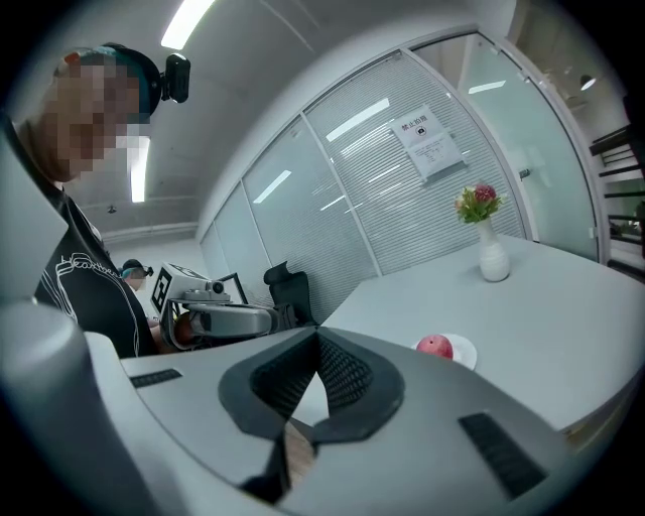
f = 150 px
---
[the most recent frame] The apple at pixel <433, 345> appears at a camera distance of 0.2 meters.
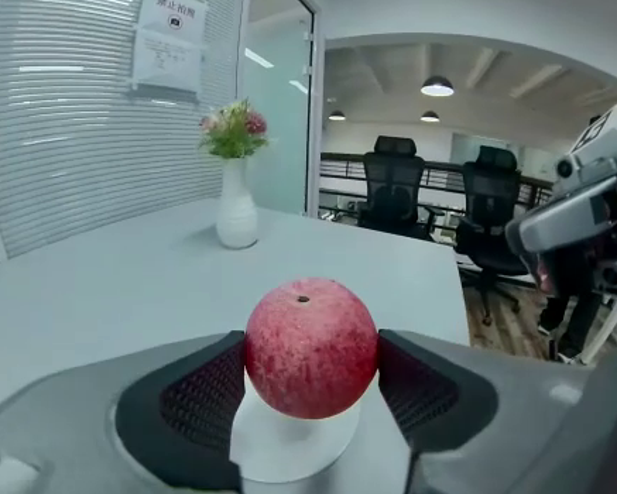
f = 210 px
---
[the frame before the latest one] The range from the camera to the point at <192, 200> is 2.8 meters.
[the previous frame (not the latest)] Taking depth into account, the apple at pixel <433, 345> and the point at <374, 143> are 1.2 meters apart.
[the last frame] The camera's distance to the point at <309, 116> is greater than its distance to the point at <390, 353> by 1.7 meters.
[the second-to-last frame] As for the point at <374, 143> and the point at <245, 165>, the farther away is the point at <245, 165>.
